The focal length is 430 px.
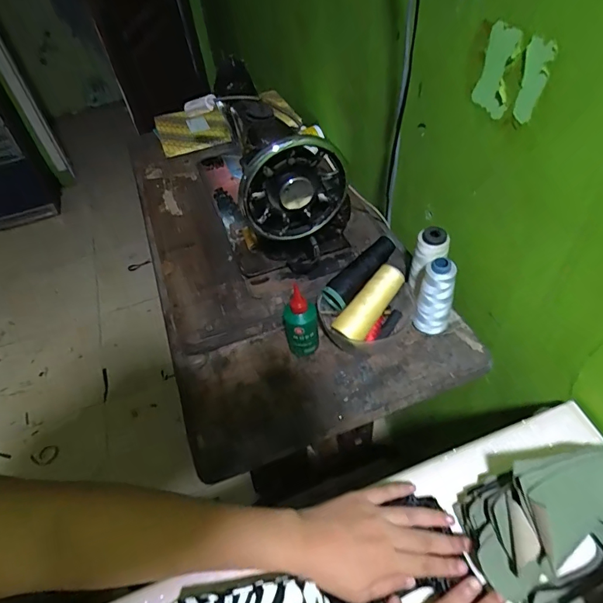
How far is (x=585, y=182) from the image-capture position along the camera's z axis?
39.6 cm

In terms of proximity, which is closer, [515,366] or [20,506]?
[20,506]

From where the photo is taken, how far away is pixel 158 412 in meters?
1.340

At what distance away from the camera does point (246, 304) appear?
623 millimetres

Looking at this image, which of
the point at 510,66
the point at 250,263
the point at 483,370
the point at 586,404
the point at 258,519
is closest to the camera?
the point at 258,519

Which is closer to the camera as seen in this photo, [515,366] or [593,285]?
[593,285]

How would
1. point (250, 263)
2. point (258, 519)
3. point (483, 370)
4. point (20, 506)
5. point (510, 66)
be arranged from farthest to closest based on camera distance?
point (250, 263) > point (483, 370) > point (510, 66) > point (258, 519) > point (20, 506)

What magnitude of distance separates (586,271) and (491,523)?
257 mm

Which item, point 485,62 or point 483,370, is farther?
point 483,370

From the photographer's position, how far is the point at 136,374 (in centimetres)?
149.3

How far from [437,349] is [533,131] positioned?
0.274 m

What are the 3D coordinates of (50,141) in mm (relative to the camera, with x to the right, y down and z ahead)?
(-1235, -790, 2119)

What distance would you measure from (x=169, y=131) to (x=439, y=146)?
648mm

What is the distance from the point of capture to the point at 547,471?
1.234 ft

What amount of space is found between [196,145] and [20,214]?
4.914 feet

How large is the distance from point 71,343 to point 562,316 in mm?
1579

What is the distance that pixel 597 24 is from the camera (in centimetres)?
34.0

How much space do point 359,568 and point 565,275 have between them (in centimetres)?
35.5

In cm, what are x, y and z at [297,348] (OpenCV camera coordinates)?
(-0.5, 6.1, 56.1)

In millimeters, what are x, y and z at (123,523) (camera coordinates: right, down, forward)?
(-133, 166, 322)

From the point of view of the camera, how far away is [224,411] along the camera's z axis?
529 mm

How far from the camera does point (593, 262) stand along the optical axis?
41.6cm

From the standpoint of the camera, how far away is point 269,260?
0.649 meters
